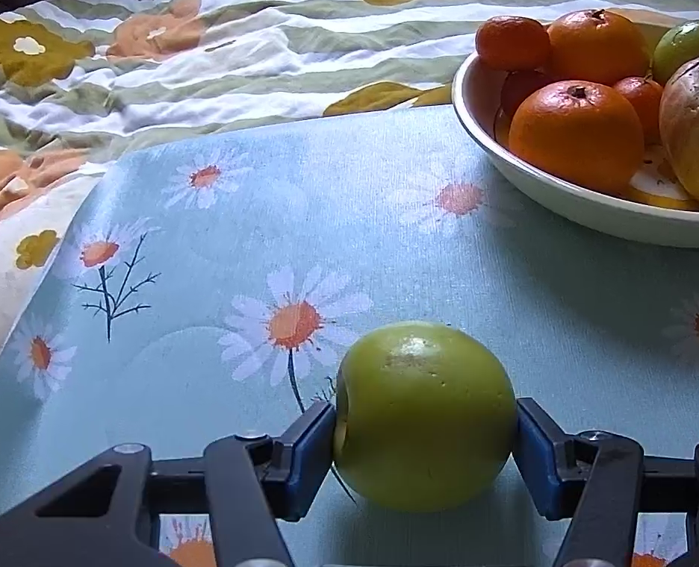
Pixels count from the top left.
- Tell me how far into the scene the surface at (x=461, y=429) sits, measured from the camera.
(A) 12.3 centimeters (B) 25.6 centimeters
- A
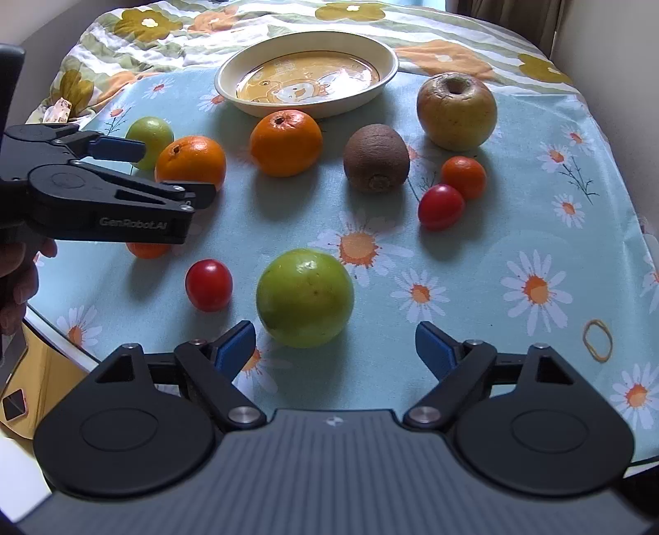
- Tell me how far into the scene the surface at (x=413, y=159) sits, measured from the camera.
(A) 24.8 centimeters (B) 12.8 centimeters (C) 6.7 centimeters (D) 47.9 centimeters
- A
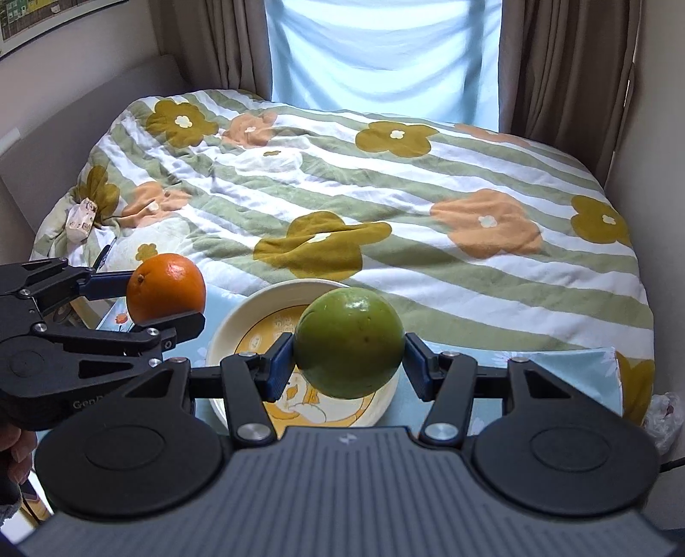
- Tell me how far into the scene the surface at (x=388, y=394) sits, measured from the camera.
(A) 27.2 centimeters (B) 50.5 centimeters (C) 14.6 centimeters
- A
